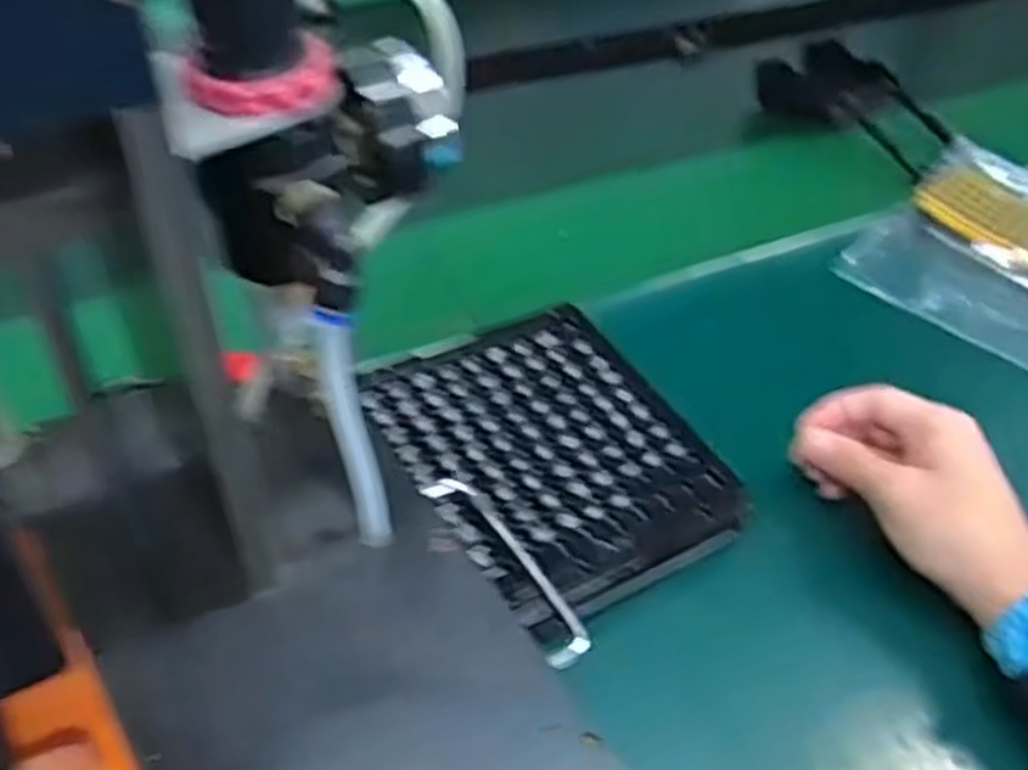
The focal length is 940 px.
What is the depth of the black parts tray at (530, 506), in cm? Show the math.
Opposite edges: (359, 374), (583, 655)
Real span ≈ 18.1 cm
Apparent span = √((583 − 359)² + (655 − 374)²) = 359 px
Depth = focal length × real span ÷ apparent span = 940 × 18.1 ÷ 359 = 47.4 cm
